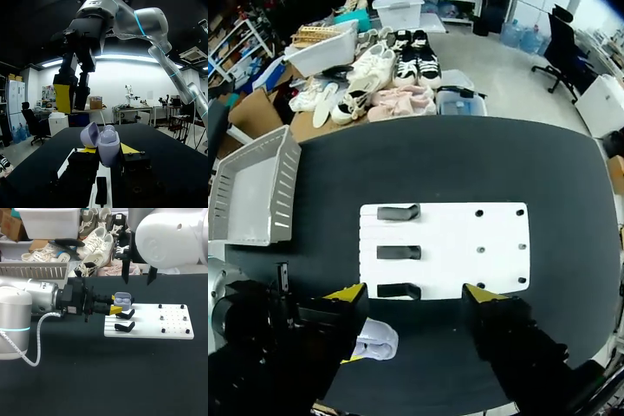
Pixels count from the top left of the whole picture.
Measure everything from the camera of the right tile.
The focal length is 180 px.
Q1. The case at (375, 339) or the board at (498, 251), which one's closer?
[A] the case [B] the board
A1. [A]

Q2. What does the board at (498, 251) measure across?
[A] 16 centimeters [B] 5 centimeters [C] 9 centimeters
A2. [A]

Q3. how far is it the case at (375, 339) to the board at (498, 251)
[A] 17 centimeters [B] 24 centimeters
A3. [B]

